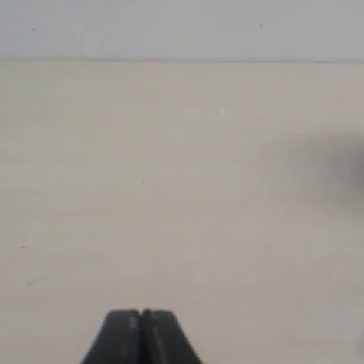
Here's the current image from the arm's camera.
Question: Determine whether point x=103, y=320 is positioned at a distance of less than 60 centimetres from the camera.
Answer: Yes.

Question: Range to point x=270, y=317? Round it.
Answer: 37 centimetres.

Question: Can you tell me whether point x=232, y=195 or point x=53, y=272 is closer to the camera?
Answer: Point x=53, y=272.

